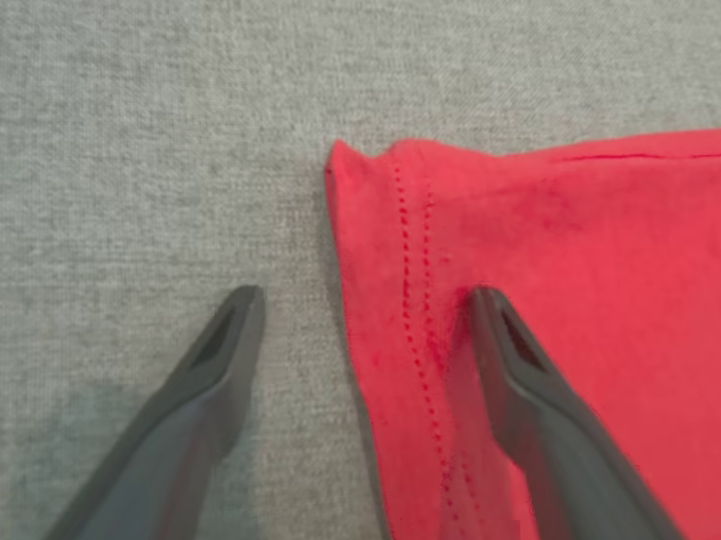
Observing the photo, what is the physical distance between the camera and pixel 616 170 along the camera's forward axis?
0.393 feet

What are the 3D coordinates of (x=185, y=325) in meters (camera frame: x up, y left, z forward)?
(-0.010, 0.030, 0.089)

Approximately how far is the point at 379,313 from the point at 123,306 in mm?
45

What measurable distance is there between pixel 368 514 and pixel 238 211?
0.059m

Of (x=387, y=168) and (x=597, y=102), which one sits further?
(x=597, y=102)

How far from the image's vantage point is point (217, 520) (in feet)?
0.277

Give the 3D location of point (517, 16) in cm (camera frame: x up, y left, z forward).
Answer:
(6.2, -3.8, 12.8)

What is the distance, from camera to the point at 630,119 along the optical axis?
13.0cm

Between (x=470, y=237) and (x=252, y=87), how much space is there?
5.3 cm

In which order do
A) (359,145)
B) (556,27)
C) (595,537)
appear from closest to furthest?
1. (595,537)
2. (359,145)
3. (556,27)

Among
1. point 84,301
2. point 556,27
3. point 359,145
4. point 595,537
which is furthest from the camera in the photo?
point 556,27

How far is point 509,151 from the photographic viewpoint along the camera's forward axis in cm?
11.7

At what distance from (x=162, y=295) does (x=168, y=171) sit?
0.91 inches

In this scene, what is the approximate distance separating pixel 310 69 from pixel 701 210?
0.098 meters

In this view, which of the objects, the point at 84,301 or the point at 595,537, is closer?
the point at 595,537

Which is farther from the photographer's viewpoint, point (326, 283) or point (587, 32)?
point (587, 32)

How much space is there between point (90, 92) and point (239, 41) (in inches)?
1.20

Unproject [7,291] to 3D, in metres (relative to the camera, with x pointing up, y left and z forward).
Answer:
(-0.004, 0.058, 0.083)

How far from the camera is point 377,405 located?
9.5 centimetres

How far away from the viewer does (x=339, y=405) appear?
3.70 inches

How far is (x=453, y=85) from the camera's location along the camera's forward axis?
117 millimetres

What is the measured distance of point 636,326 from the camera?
0.380ft

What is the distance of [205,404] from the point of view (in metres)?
0.074
